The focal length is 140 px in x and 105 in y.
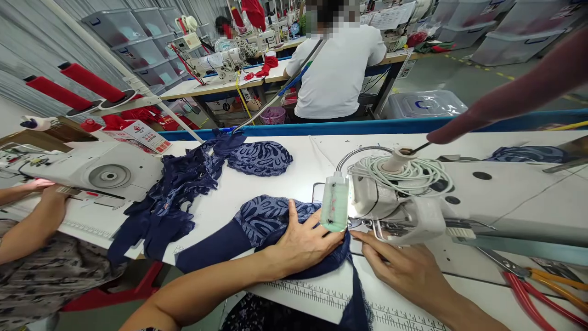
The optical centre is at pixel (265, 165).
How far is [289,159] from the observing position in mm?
437

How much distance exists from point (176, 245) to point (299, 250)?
298 mm

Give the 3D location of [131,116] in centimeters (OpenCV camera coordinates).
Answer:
(-177.0, -85.4, 191.7)

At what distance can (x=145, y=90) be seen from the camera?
0.38 m

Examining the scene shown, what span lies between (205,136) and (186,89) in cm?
123.0

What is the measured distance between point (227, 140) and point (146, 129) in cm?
33.0

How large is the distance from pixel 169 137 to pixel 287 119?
4.769ft

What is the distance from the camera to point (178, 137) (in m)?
0.86

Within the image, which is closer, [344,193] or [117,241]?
[344,193]

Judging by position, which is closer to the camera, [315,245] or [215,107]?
[315,245]

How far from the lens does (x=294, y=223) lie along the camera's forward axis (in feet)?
0.92

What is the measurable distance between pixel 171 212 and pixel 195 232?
0.304ft

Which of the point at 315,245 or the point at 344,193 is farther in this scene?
the point at 315,245

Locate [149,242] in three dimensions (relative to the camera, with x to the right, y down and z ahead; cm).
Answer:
(-27.1, 24.3, 34.0)

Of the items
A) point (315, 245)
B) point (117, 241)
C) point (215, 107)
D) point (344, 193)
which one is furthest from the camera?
point (215, 107)

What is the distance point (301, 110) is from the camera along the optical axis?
3.017 feet

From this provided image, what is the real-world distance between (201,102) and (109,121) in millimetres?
1377

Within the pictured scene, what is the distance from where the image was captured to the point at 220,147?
57.6cm

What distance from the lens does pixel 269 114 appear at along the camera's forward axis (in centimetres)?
166.6

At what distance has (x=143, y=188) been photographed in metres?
0.45

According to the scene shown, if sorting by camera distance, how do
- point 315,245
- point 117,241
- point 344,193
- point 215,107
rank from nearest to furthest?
point 344,193 < point 315,245 < point 117,241 < point 215,107

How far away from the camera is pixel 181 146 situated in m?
0.69

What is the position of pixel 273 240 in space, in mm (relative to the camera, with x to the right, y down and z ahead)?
(19, 193, 279)
